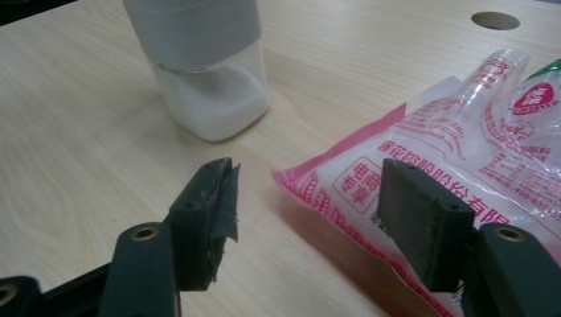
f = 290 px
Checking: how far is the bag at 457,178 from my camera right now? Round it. 13 centimetres
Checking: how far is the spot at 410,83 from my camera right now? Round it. 27 centimetres
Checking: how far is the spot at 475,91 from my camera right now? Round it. 16 centimetres
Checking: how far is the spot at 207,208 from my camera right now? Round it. 6 centimetres
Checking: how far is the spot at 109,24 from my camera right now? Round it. 41 centimetres
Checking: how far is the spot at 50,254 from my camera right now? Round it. 18 centimetres
